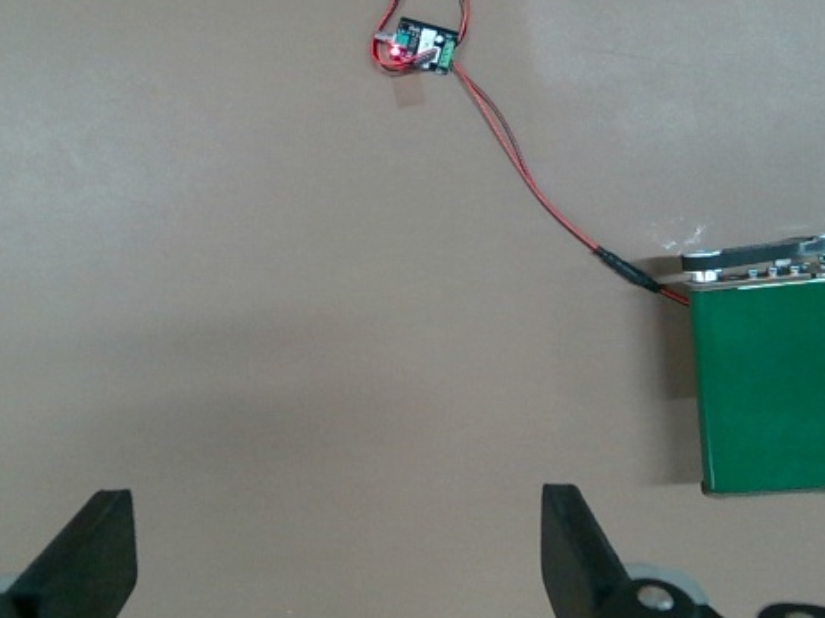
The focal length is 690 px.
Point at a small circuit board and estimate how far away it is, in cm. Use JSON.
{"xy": [413, 38], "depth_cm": 55.2}
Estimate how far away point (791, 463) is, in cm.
48.8
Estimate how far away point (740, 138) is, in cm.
54.3
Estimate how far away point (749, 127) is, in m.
0.542
